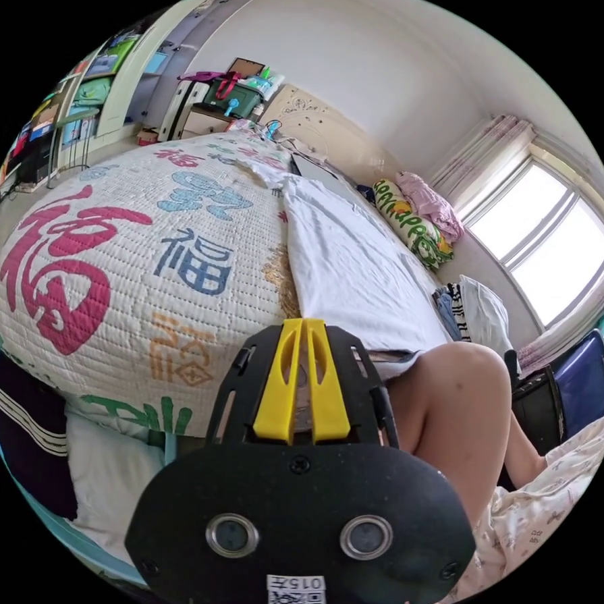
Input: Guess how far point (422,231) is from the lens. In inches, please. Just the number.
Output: 74.6
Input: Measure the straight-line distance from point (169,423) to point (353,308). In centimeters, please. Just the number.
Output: 45.3
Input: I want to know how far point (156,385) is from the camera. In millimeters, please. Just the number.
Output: 210
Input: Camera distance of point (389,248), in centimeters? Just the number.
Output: 97.1
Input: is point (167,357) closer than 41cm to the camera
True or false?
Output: True
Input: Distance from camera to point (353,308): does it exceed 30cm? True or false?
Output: True
